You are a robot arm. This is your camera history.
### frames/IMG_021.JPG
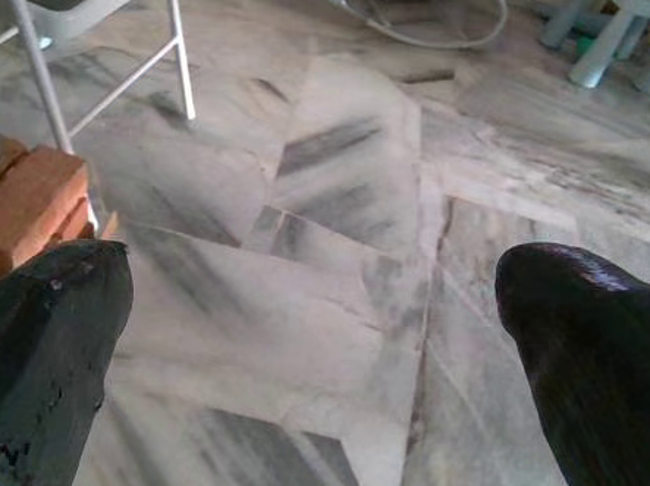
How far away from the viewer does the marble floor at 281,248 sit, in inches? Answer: 43.7 inches.
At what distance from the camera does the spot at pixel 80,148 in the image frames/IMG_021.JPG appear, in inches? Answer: 45.2 inches.
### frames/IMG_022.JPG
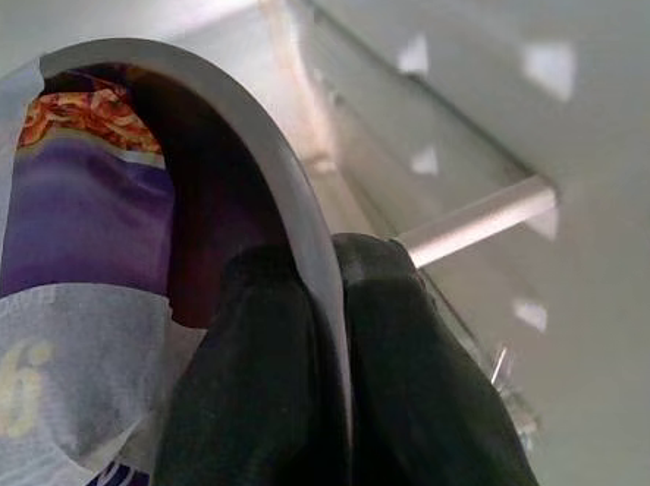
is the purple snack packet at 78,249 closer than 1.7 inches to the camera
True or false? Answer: False.
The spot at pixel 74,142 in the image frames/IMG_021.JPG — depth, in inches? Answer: 45.5 inches.
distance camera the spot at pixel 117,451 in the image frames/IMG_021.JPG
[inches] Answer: 31.1 inches.
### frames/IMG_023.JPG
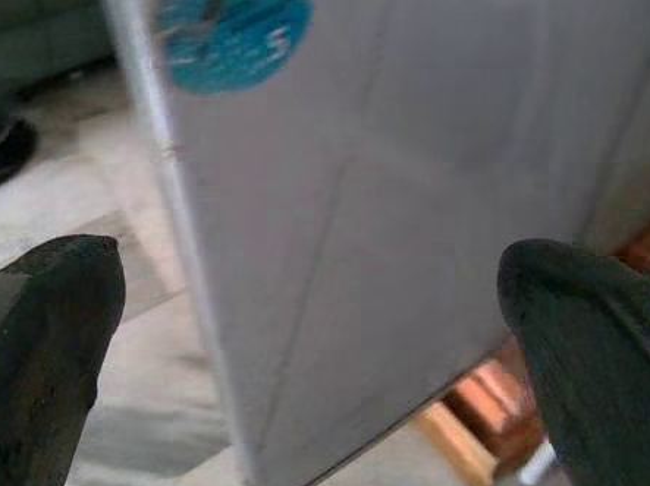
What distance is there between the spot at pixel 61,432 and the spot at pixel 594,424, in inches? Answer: 2.7 inches.
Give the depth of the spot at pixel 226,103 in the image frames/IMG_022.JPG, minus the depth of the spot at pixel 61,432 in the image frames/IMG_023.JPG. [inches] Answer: 1.1 inches.
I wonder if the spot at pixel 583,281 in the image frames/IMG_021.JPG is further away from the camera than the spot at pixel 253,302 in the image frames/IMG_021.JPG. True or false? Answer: False.
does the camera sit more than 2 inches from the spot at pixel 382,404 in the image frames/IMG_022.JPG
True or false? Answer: True.
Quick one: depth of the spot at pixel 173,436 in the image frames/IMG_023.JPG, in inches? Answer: 34.9 inches.
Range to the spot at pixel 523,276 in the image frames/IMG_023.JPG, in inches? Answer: 3.7 inches.
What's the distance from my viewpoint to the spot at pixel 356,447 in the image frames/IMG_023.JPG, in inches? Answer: 23.6 inches.
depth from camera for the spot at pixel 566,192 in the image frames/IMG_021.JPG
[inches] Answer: 58.5 inches.
